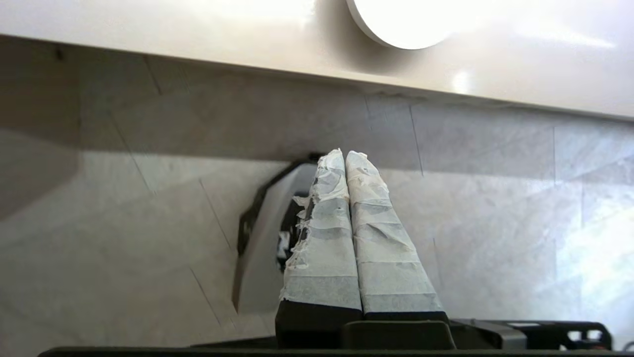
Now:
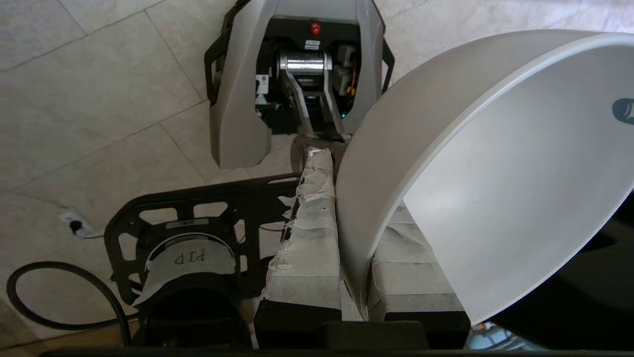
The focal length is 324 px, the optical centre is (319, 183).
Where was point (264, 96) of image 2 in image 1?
[284, 250]
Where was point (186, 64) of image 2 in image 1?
[223, 219]
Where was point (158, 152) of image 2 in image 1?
[183, 292]
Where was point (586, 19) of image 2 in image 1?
[564, 192]
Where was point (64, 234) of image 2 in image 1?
out of view
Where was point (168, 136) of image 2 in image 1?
[195, 277]
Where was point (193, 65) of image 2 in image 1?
[228, 220]
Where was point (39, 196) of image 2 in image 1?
[64, 329]
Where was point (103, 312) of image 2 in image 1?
out of view
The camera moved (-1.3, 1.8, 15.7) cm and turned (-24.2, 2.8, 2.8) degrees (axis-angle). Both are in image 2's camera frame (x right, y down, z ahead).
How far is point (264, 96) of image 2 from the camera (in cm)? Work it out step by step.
Same point in image 1: (284, 250)
Lens distortion: small
With the camera's turn undone = (284, 250) rotated by (24.2, -2.8, -2.8) degrees = (268, 113)
Shift in y = 113 - 96 = 17 px
Pixels from centre = 113 - 183 = -70 px
Depth = (focal length × move down - pixels from centre × move ahead) / shift = (324 × 1.8 - (-70) × 15.7) / 17 = (583.2 - (-1099)) / 17 = 1682.2 / 17 = 99.0 cm
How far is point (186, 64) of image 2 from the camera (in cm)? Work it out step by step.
Same point in image 1: (223, 219)
Lens distortion: small
With the camera's turn undone = (223, 219) rotated by (24.2, -2.8, -2.8) degrees = (199, 84)
Shift in y = 84 - 64 = 20 px
Pixels from centre = 84 - 183 = -99 px
Depth = (focal length × move down - pixels from centre × move ahead) / shift = (324 × 1.8 - (-99) × 15.7) / 20 = (583.2 - (-1554.3)) / 20 = 2137.5 / 20 = 106.9 cm
